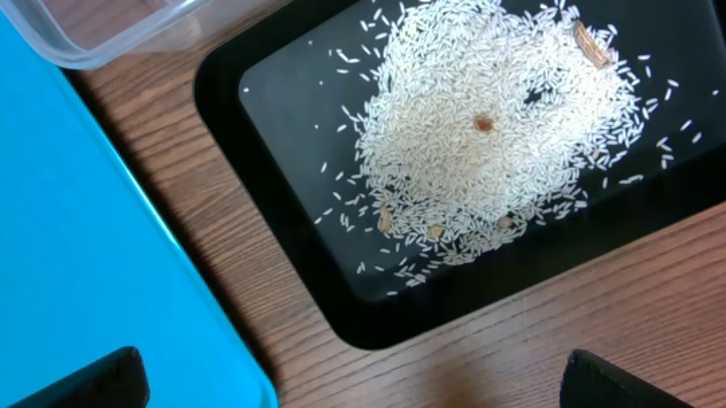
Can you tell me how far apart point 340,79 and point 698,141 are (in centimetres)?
21.4

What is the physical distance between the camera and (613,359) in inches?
11.91

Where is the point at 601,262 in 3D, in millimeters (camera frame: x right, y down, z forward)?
(153, 38, 281)

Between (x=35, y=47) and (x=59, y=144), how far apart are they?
132mm

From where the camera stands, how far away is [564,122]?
256 millimetres

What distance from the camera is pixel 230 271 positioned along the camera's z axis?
0.950ft

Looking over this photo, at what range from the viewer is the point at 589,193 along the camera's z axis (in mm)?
269

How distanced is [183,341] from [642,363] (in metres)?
0.322

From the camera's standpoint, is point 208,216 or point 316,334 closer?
point 208,216

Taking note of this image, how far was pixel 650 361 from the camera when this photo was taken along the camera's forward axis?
0.303 metres

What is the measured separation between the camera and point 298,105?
0.257 m

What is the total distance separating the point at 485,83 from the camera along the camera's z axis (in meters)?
0.251

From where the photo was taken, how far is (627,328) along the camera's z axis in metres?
0.295

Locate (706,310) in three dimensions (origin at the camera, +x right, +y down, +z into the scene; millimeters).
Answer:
(228, 71, 290)

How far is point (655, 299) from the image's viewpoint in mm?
289

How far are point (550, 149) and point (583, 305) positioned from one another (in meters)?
0.110

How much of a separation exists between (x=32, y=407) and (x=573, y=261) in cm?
26.2

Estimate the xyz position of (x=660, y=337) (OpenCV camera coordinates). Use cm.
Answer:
(20.3, 9.1, 29.7)

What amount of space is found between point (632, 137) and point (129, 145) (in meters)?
0.304

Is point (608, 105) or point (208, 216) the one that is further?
point (208, 216)

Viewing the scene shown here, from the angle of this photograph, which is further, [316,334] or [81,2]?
[316,334]
